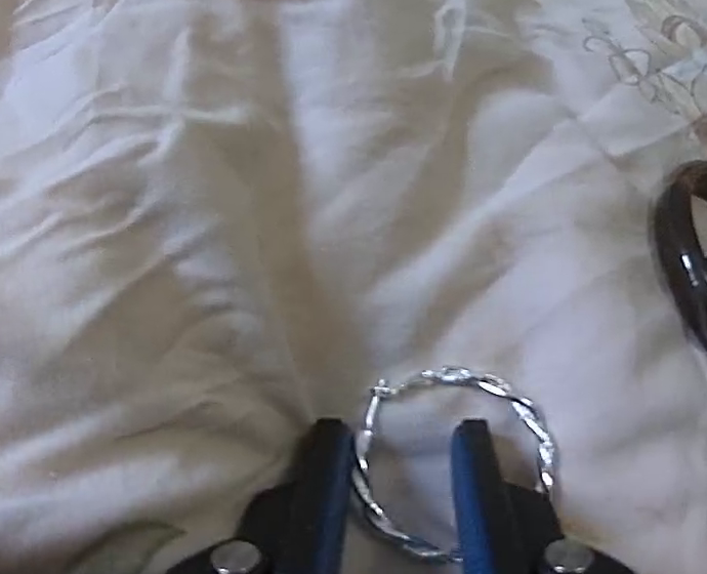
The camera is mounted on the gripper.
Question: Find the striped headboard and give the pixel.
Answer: No striped headboard in view, so I can't say.

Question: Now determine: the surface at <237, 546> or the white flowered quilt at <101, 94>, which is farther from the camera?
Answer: That's the white flowered quilt at <101, 94>.

